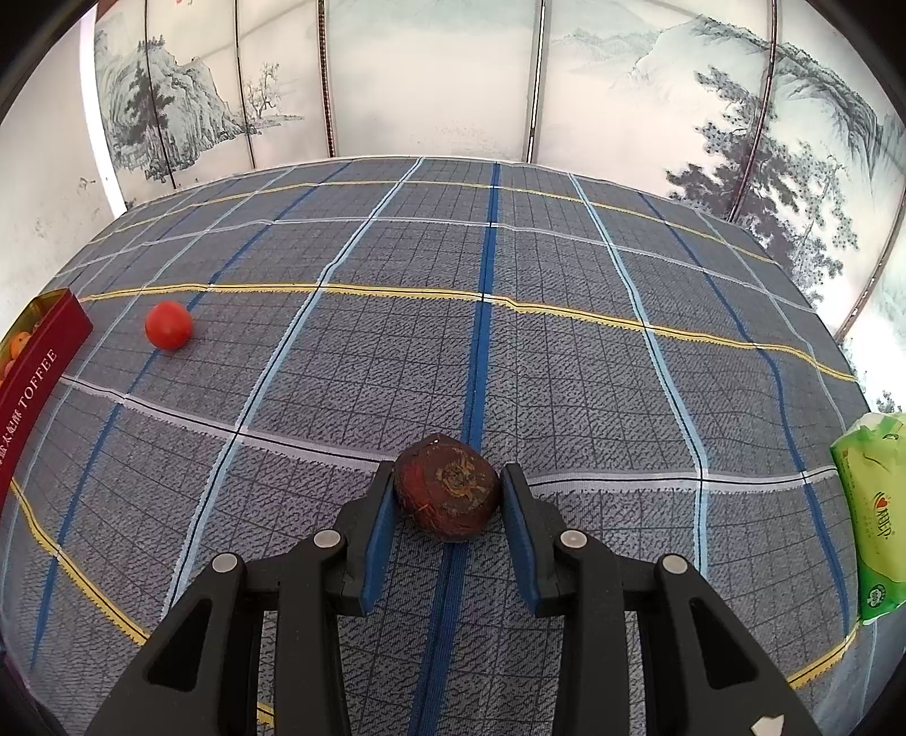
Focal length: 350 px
Operator: Find the true width of the dark brown wrinkled fruit at (x=447, y=493). Measure in cm. Tell me briefly.
Robot: Probably around 3.6 centimetres.
Operator: Can you tell me which is farther away, the dark brown wrinkled fruit at (x=447, y=493) or the red fruit at (x=168, y=325)? Tell me briefly.
Robot: The red fruit is further away.
